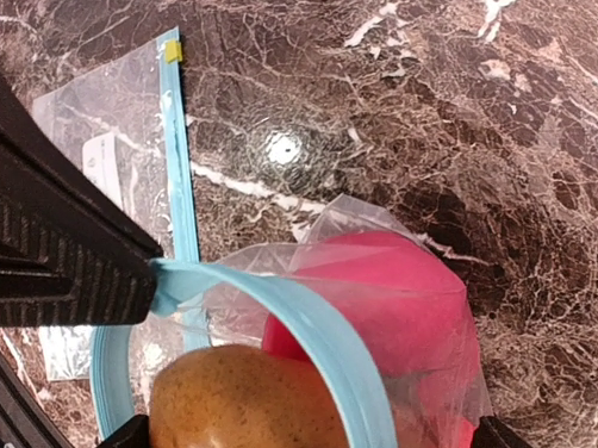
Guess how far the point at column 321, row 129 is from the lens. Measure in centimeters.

approx. 19.9 centimeters

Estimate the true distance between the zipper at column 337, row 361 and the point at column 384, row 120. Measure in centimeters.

approx. 14.9 centimeters

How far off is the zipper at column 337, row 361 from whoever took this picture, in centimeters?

approx. 6.7 centimeters

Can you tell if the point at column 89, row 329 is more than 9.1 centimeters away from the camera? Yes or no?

yes

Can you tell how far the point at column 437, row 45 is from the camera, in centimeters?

approx. 19.0 centimeters

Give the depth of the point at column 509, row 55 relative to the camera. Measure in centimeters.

approx. 18.0 centimeters

